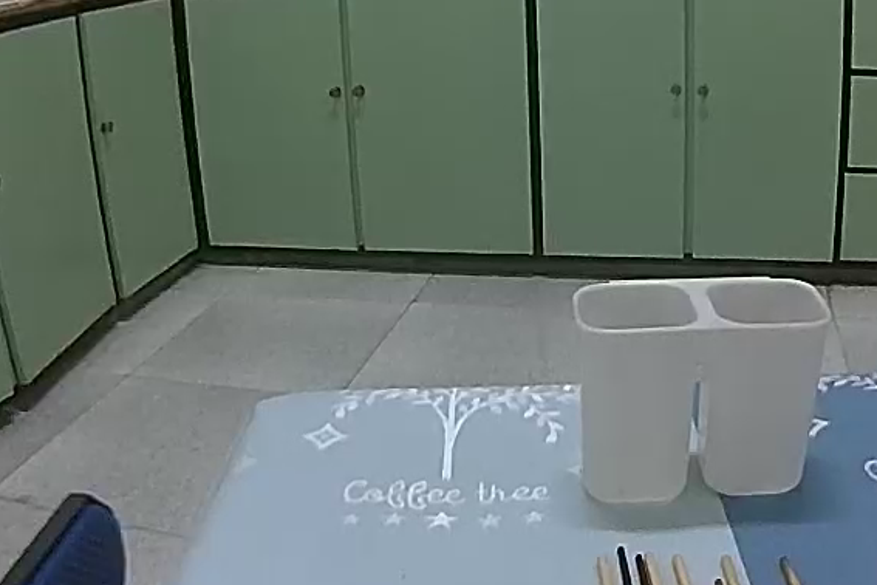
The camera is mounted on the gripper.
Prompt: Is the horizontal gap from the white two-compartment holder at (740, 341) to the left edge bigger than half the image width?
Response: yes

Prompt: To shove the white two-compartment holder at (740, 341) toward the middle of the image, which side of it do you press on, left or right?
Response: right

